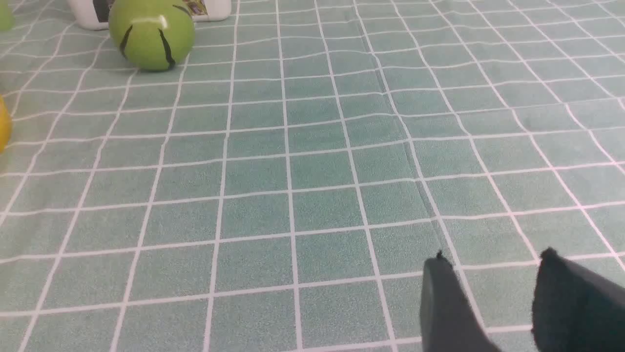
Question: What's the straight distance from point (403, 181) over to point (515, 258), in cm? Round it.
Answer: 9 centimetres

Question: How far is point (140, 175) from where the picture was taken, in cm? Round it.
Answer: 33 centimetres

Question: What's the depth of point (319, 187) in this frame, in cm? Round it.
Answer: 32 centimetres

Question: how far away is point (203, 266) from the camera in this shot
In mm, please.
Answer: 271 millimetres

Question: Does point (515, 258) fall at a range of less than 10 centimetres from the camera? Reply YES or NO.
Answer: NO

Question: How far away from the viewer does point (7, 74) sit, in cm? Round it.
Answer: 45 centimetres

